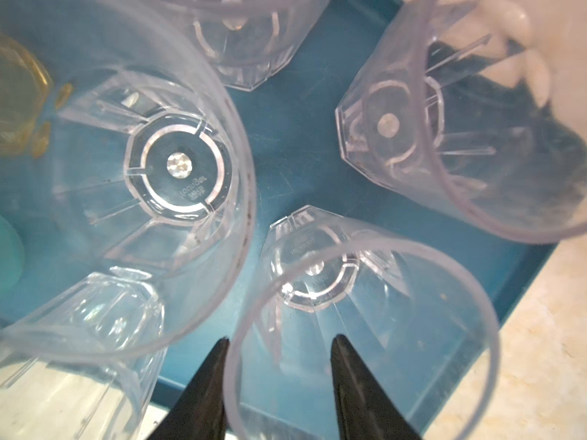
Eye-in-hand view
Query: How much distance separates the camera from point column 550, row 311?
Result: 20 centimetres.
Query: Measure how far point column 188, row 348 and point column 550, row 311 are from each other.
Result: 27 centimetres.
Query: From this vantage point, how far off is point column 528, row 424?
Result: 23 centimetres.
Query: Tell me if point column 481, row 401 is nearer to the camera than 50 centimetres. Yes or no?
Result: Yes.
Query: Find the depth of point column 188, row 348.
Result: 17 centimetres.
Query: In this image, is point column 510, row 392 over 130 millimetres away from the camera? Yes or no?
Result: Yes.
